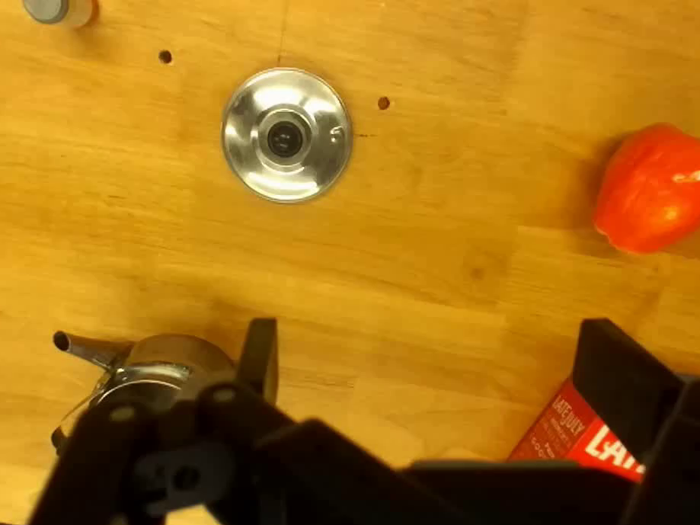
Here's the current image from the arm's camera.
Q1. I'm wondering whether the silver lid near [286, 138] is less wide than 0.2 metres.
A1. yes

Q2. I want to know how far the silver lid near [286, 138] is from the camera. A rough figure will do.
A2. Around 15 inches.

